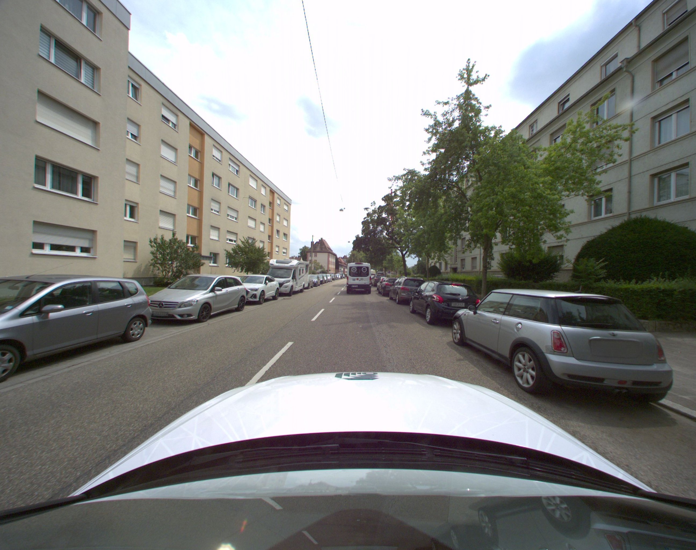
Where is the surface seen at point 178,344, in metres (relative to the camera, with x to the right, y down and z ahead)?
(-3.92, 1.59, 5.85)

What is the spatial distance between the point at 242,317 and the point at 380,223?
28819 millimetres

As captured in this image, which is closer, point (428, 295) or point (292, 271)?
point (428, 295)

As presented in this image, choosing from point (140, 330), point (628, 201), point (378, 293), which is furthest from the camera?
point (378, 293)

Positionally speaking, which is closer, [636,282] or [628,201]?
[636,282]

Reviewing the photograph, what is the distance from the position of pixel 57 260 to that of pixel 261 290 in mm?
8892

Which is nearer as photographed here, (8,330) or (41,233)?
(8,330)

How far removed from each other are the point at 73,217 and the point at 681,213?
1141 inches

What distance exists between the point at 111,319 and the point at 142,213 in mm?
17673

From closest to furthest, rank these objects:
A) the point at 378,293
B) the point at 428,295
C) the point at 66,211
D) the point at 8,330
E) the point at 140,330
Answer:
the point at 8,330 < the point at 140,330 < the point at 428,295 < the point at 66,211 < the point at 378,293

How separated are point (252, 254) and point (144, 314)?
75.9 feet

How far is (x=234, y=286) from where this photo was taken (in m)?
10.8

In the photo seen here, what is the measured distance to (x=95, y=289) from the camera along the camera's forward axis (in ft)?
19.4

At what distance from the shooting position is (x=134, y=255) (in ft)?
60.8

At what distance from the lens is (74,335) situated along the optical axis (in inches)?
187

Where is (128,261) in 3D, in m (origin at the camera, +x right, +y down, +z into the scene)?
(-15.42, -0.77, 17.87)

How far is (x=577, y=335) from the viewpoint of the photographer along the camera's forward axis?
11.0ft

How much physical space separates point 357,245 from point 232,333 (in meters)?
31.5

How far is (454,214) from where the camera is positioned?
14.7m

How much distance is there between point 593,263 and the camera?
30.9 ft

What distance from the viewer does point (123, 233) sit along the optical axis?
14876mm

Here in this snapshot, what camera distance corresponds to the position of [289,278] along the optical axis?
62.6 feet

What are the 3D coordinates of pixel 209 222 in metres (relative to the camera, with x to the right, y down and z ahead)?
(-14.69, -5.14, 26.76)
